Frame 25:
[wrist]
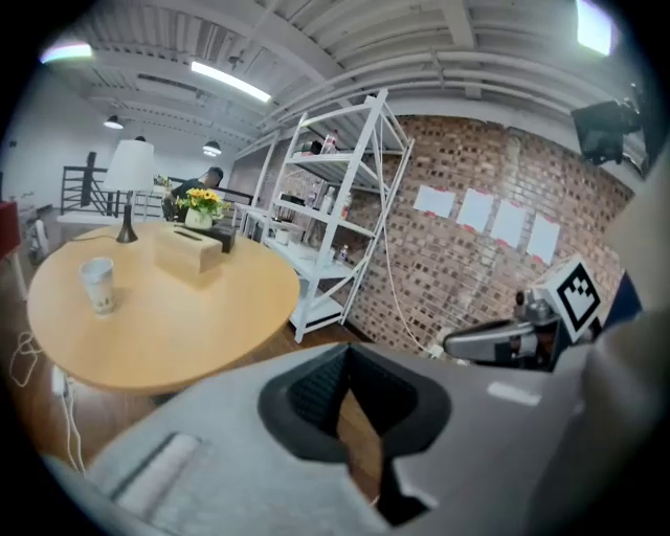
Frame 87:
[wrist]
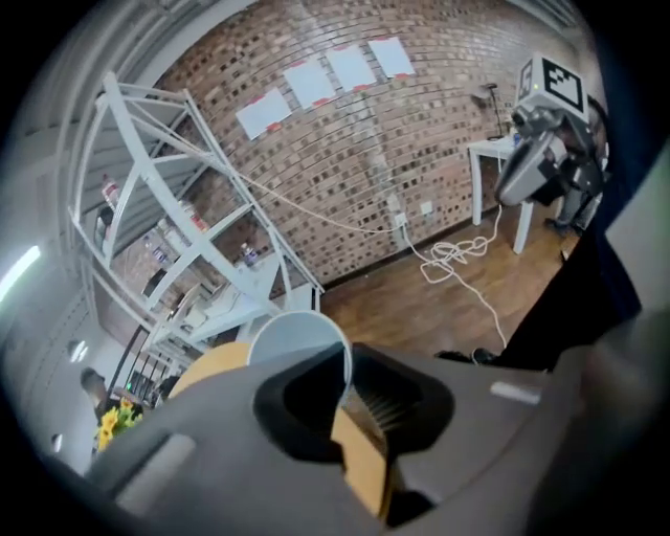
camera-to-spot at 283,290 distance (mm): 1300
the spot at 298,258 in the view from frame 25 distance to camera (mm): 1193
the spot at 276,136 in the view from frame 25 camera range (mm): 2387
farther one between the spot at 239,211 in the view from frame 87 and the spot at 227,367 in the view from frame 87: spot at 239,211 in the view from frame 87
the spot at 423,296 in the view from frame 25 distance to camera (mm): 1067
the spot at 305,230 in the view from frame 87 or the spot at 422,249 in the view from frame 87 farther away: spot at 422,249 in the view from frame 87
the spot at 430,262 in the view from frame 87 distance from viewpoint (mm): 1127
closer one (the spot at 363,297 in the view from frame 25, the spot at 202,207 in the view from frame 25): spot at 202,207 in the view from frame 25
